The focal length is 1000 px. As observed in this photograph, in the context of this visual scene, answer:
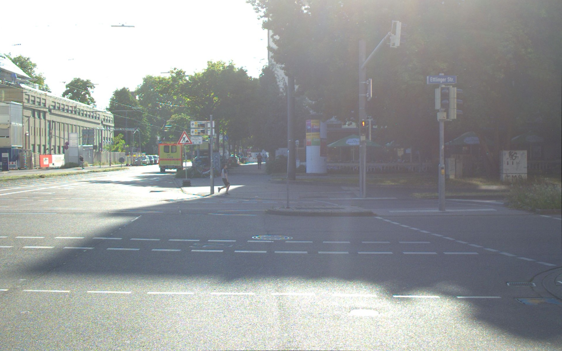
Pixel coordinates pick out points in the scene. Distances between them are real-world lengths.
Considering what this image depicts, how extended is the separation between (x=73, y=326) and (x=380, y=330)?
2830 millimetres

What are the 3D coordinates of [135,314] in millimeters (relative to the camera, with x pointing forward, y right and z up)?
(9970, -1423, -1411)

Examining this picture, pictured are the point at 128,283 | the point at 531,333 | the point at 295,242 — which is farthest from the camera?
the point at 295,242

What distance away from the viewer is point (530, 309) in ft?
35.2

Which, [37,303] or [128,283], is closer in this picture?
[37,303]

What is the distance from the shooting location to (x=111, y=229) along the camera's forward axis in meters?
19.9

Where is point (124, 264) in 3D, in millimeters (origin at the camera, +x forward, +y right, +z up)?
(14388, -2221, -1326)

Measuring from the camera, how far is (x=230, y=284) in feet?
40.8

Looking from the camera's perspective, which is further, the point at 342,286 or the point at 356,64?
the point at 356,64

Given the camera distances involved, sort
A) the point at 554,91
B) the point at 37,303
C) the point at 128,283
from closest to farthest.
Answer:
1. the point at 37,303
2. the point at 128,283
3. the point at 554,91

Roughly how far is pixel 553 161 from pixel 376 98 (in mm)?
34138

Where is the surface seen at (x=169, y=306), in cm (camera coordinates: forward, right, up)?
(1046, -114, -140)

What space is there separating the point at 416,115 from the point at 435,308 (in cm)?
3846

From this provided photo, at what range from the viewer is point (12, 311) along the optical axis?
32.8ft

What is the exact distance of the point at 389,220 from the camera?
75.3 feet

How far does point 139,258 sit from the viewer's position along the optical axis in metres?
15.1

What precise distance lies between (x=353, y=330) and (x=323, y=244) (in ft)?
28.2

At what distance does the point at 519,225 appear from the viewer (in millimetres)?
21731

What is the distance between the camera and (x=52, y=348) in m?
8.07

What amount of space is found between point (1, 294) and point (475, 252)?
8445 millimetres

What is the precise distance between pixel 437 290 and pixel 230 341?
14.2ft

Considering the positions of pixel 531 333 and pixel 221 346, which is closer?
pixel 221 346

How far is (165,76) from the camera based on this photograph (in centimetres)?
7941
